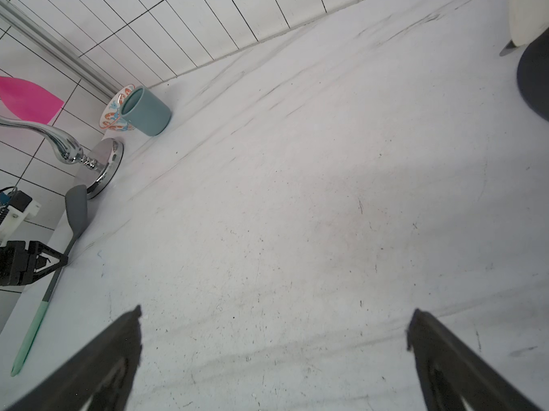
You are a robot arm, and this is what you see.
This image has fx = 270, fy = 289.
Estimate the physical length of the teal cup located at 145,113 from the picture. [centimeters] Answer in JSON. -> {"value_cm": 9.9}
